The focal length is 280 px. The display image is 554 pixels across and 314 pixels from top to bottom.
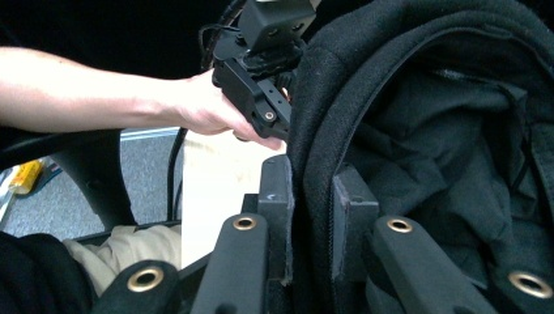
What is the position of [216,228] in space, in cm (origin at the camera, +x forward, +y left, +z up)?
(30.6, 6.4, -7.6)

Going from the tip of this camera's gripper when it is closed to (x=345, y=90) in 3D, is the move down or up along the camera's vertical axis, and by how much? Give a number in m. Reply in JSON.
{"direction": "up", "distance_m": 0.029}

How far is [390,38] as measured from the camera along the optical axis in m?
0.096

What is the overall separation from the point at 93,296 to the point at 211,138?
230 millimetres

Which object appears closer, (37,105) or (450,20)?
(450,20)

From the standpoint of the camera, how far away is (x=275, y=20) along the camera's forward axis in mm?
186

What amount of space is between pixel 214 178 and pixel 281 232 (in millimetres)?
277

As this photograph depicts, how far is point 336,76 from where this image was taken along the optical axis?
0.092m

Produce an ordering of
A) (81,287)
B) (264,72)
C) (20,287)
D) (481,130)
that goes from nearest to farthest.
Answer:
(481,130), (264,72), (20,287), (81,287)

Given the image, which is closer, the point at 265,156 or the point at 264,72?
the point at 264,72

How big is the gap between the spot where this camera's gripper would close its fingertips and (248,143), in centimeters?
26.8

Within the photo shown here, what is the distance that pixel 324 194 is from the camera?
88mm

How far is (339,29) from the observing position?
96 millimetres

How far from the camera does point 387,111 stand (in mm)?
137

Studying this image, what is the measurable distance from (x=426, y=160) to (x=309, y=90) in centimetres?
7.2

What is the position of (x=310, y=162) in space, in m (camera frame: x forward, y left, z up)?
(0.092, -0.011, -0.002)

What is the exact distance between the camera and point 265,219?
77 millimetres

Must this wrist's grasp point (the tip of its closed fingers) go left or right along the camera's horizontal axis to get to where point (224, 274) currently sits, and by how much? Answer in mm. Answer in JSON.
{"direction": "left", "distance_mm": 19}

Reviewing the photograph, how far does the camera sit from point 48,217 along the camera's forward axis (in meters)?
1.140

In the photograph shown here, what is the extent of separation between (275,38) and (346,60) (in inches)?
4.97

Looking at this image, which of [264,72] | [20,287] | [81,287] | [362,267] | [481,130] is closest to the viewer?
[362,267]

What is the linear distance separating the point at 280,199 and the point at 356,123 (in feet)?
0.109

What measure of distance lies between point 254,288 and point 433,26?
0.097 m

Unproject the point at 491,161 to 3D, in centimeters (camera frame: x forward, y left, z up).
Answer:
(15.0, -11.5, -0.2)

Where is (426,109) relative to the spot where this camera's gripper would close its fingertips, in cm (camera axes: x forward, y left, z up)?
(1.6, -5.9, 3.0)

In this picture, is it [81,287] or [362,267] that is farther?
[81,287]

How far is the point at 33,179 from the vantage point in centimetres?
122.2
